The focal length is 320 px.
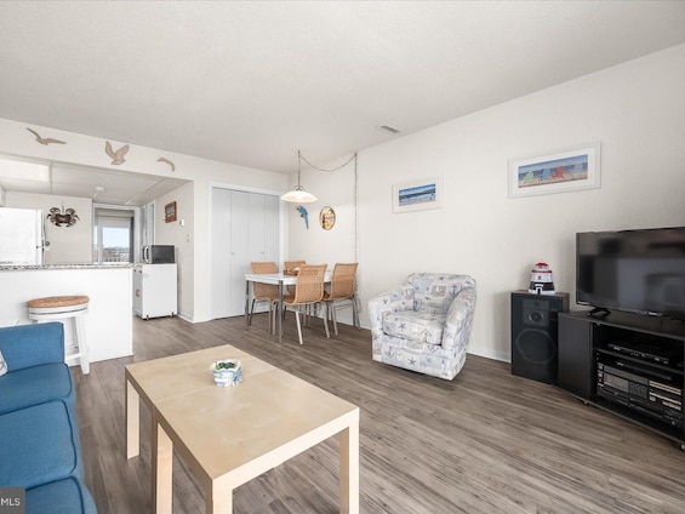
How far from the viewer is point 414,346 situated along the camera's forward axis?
2.68 metres

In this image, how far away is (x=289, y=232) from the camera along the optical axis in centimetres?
579

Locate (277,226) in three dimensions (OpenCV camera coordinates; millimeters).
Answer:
(-1201, -563, 5740)

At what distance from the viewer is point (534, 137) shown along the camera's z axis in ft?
9.65

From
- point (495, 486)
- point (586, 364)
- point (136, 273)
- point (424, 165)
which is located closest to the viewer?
point (495, 486)

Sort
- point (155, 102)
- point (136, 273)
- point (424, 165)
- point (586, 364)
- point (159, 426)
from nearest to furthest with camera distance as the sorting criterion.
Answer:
point (159, 426) → point (586, 364) → point (155, 102) → point (424, 165) → point (136, 273)

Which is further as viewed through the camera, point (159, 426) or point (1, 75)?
point (1, 75)

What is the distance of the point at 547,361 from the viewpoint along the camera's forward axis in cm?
255

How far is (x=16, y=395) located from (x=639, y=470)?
112 inches

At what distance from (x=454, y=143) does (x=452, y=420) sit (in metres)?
2.71

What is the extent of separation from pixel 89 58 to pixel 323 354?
123 inches

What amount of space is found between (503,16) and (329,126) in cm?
197

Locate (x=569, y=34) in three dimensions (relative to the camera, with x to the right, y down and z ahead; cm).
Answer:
(149, -147, 216)

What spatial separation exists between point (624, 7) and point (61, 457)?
3.41m

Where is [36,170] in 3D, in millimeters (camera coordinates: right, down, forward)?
(-4445, -1260, 4442)

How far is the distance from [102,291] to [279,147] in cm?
266

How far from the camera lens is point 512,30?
211 centimetres

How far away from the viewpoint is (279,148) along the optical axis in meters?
4.30

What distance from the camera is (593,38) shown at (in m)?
2.21

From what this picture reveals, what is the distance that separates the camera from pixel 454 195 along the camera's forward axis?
3475mm

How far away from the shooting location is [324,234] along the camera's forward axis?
504cm

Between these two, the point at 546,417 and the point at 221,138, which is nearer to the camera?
the point at 546,417

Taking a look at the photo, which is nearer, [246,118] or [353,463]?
[353,463]
